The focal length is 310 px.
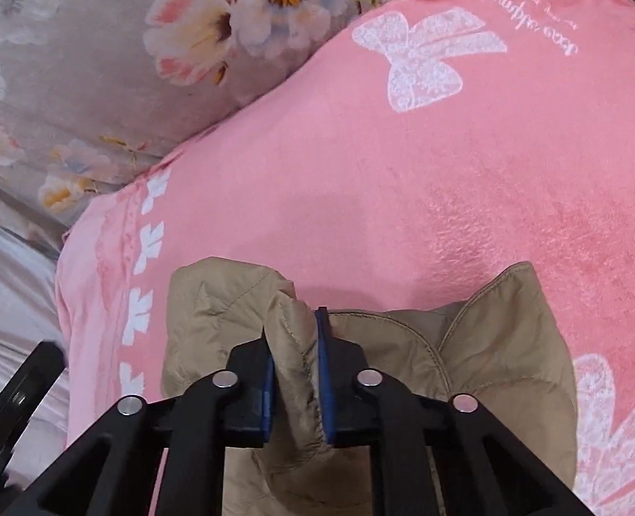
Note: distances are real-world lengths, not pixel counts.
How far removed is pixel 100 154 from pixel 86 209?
0.209 m

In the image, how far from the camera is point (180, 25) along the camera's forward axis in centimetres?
35.5

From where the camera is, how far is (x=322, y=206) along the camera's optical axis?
370mm

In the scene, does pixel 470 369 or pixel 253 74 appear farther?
pixel 253 74

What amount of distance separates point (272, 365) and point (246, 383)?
0.47 inches

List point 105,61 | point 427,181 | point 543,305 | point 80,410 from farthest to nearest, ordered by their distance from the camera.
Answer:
point 80,410 → point 105,61 → point 427,181 → point 543,305

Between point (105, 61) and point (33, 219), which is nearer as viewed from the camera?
point (105, 61)

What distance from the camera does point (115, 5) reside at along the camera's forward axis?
0.905 ft

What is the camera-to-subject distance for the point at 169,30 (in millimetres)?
356

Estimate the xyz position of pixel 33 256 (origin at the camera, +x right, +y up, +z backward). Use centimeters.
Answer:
(-80.4, -1.0, -60.9)

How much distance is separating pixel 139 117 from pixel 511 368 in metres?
0.696

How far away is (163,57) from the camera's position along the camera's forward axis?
1.306ft

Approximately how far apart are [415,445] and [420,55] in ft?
1.600

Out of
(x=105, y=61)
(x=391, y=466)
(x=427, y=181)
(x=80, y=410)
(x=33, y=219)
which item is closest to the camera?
(x=391, y=466)

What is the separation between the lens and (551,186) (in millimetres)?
226

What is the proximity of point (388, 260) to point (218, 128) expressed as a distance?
50.0 cm

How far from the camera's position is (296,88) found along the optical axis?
50.2 cm

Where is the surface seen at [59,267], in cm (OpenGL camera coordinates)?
(-72.4, -3.7, -65.3)

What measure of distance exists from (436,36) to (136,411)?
1.812 feet

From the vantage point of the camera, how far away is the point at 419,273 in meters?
0.273

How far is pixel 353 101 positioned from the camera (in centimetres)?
40.6

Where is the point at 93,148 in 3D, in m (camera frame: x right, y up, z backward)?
(-0.505, 0.244, -0.535)

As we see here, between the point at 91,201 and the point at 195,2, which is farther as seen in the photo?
the point at 91,201
